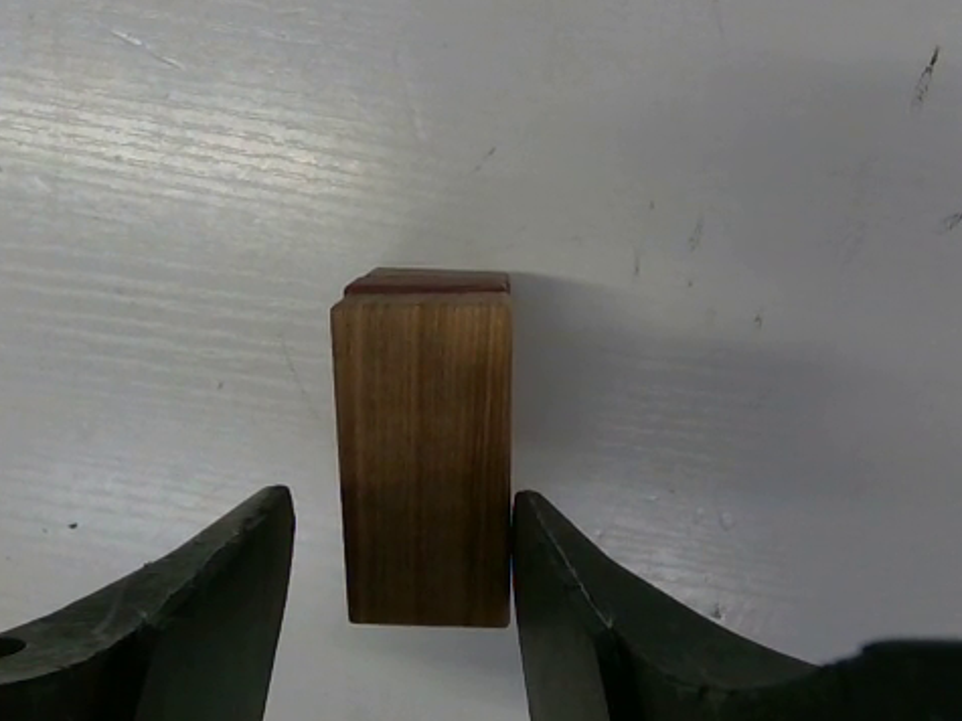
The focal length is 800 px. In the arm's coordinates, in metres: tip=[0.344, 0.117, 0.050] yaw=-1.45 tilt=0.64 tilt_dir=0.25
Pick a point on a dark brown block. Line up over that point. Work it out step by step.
Dark brown block: at (422, 458)
Where the gripper would land: (397, 509)
Error right in the picture ≈ 0.006 m
Error up in the picture ≈ 0.012 m
Picture right, in the arm's axes = (cos(yaw), sin(yaw)) = (cos(-1.45), sin(-1.45)) = (0.121, -0.993)
Picture up, in the arm's axes = (-sin(yaw), cos(yaw)) = (0.993, 0.121)
Move = error right × picture right + error up × picture up = 0.006 × (0.121, -0.993) + 0.012 × (0.993, 0.121) = (0.013, -0.005) m
New position = tip + move = (0.344, 0.117) + (0.013, -0.005) = (0.357, 0.112) m
Distance to move = √(0.013² + (-0.005)²) = 0.014 m
Lined up already (within 0.02 m)? 0.014 < 0.02, so yes
